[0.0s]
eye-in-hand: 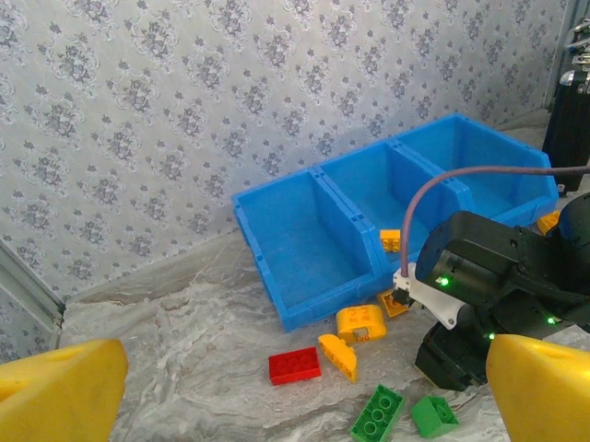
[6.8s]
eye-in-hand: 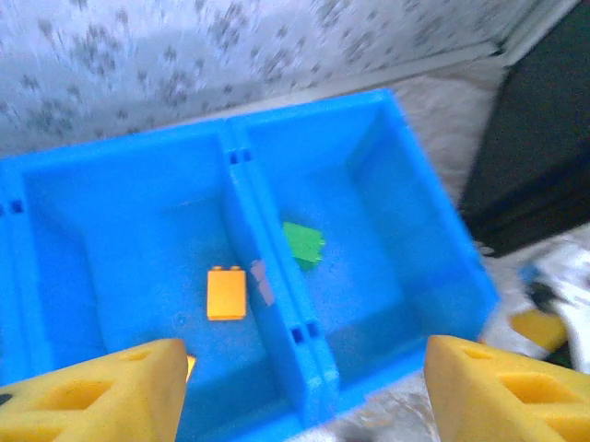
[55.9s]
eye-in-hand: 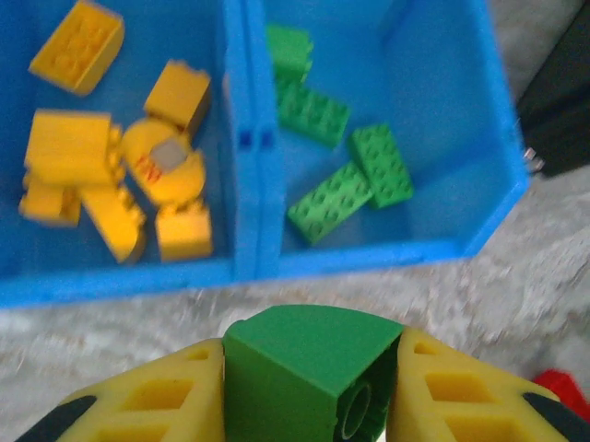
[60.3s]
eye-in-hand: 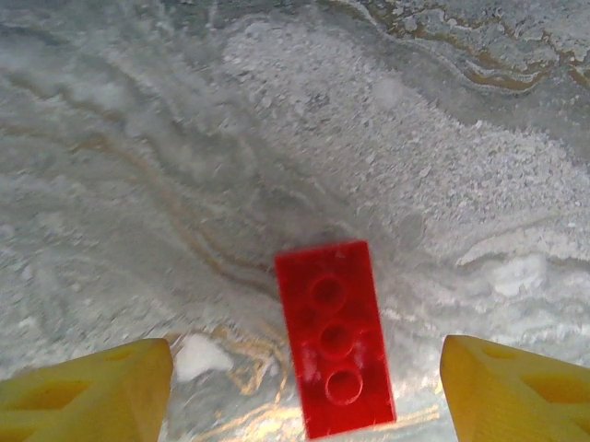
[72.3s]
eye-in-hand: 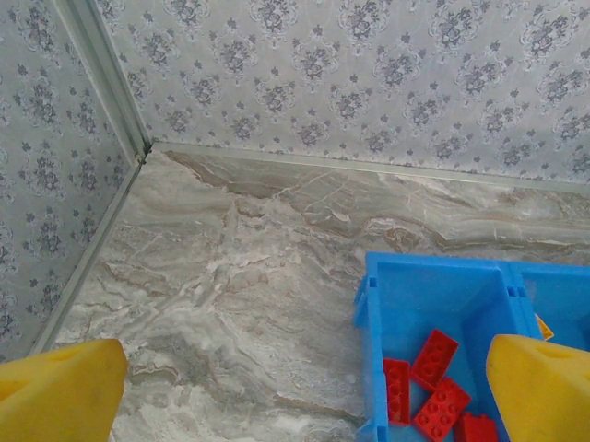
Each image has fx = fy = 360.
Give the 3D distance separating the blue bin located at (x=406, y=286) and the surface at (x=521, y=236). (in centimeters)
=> 25.6 cm
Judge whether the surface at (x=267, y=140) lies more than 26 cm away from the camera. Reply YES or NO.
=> YES
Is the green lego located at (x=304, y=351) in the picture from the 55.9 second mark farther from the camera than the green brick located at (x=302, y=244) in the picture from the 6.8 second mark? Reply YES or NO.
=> NO
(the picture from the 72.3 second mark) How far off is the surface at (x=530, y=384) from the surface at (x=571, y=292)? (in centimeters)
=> 42.2 cm
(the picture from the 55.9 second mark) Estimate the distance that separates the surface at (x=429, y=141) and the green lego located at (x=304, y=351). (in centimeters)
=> 23.7 cm
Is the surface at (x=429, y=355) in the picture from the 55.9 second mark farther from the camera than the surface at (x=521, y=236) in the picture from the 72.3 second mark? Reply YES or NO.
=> NO
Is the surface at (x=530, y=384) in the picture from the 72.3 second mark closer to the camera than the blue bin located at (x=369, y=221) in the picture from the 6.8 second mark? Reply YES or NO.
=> YES
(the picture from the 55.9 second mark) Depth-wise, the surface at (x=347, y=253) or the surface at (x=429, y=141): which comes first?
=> the surface at (x=347, y=253)
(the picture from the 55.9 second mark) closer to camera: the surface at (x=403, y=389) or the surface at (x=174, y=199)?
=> the surface at (x=403, y=389)
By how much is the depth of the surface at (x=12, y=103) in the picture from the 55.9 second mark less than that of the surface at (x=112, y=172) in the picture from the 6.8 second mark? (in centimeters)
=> 5.3 cm
